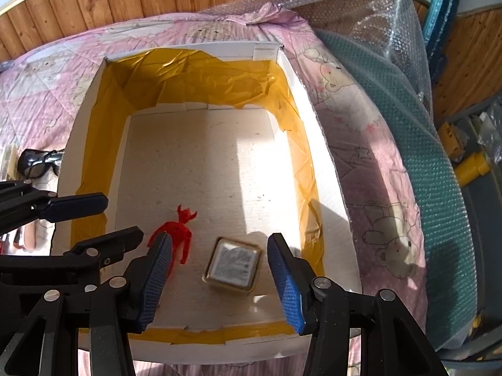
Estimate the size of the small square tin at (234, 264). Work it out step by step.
Real span ~ 4.3 cm
Edge pixels: (210, 258), (257, 270)
Span in the image = sqrt((257 - 210)**2 + (270 - 258)**2) = 49 px
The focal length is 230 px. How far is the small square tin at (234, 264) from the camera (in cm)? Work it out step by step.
Depth = focal length * real span / span in the image = 230 * 4.3 / 49 = 20.2 cm
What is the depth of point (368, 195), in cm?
27.2
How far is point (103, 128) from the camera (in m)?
0.250
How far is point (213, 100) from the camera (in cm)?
32.7
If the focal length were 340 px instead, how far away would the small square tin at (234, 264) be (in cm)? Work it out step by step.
Depth = focal length * real span / span in the image = 340 * 4.3 / 49 = 29.8 cm
